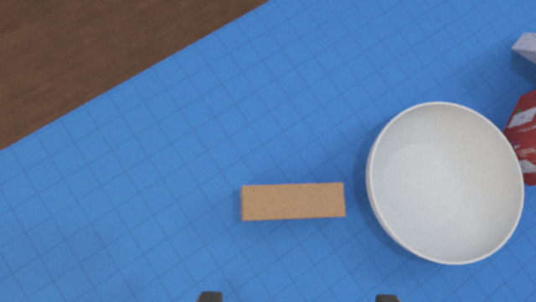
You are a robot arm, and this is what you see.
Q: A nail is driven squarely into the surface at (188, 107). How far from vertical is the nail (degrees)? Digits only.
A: 0
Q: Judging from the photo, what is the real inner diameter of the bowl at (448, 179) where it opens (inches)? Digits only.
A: 6.9
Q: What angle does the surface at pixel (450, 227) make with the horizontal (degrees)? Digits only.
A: 33
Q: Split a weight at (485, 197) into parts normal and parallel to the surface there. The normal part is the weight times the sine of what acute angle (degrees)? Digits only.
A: 47
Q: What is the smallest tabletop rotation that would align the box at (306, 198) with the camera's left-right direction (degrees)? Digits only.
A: 2
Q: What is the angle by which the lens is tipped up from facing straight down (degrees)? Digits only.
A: 13
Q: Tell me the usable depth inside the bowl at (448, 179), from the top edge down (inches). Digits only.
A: 2.0
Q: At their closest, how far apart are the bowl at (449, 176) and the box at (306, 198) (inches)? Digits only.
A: 1.1
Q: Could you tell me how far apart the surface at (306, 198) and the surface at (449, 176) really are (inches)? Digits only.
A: 8.0
